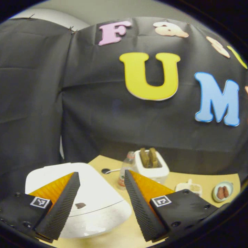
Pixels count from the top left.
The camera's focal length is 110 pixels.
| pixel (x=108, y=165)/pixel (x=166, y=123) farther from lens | Pixel (x=108, y=165). |
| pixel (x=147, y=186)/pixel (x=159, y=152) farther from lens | Pixel (x=159, y=152). |
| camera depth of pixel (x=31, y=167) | 44.6 cm. |
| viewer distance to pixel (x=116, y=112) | 53.9 cm. |
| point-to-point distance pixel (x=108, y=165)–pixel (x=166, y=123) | 42.9 cm. |
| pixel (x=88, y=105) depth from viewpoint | 57.7 cm. |
